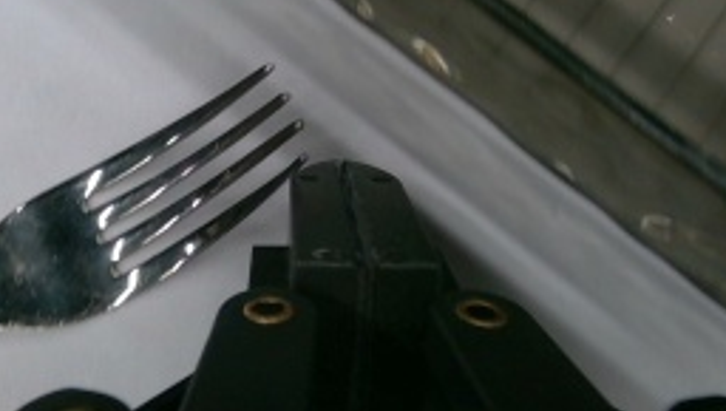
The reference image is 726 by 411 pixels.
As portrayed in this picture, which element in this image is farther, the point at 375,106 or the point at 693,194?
the point at 375,106

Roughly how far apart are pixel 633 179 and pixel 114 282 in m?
0.087

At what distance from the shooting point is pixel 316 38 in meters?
0.118

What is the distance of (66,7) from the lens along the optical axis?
4.36 inches

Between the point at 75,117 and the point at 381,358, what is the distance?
72 millimetres

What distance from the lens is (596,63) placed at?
0.127 meters

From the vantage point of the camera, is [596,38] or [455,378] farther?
[596,38]

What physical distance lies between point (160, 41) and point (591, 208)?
0.087 metres

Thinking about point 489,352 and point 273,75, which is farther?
point 273,75

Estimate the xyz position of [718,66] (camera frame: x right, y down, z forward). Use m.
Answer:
(0.069, -0.028, 0.130)

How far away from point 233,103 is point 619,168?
2.62 inches

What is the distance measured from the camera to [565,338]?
11.7 cm

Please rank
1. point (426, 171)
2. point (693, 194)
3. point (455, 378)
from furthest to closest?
point (426, 171)
point (693, 194)
point (455, 378)

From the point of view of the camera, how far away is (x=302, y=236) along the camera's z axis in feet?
0.256

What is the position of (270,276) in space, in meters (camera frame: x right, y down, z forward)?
(-0.012, 0.009, 0.081)

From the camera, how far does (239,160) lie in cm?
11.1

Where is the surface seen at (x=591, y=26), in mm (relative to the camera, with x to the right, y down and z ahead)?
(45, -36, 128)

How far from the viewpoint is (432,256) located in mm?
76

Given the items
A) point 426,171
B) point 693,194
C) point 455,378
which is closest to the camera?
point 455,378

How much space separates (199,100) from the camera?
0.112 metres

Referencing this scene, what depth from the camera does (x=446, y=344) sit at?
6.8 cm

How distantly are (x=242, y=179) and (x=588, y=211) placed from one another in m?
0.064

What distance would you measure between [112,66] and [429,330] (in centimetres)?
7.8
